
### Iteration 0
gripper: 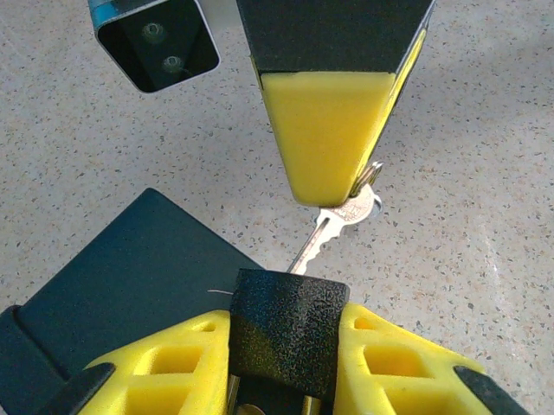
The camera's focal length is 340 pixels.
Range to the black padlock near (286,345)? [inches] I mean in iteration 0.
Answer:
3.3 in
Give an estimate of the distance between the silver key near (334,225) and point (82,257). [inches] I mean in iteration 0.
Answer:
3.4 in

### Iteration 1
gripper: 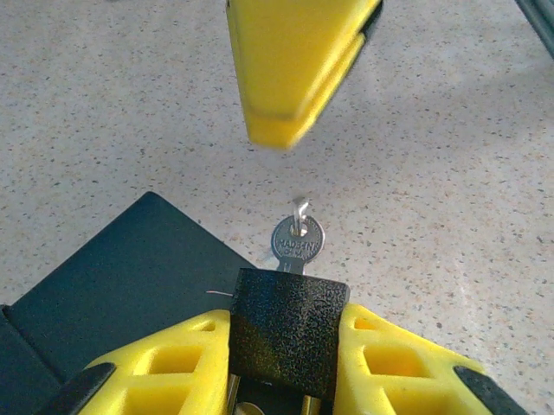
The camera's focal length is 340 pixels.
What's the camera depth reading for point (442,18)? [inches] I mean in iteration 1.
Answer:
15.9 in
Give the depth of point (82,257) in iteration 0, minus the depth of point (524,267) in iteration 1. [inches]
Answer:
-5.0 in
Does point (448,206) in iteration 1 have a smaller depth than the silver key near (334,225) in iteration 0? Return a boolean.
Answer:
False
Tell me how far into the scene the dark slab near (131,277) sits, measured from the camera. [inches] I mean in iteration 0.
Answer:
4.3 in
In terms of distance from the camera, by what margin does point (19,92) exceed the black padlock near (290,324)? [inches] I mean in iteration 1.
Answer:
10.0 in
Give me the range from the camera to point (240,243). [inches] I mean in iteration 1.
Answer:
10.0 in
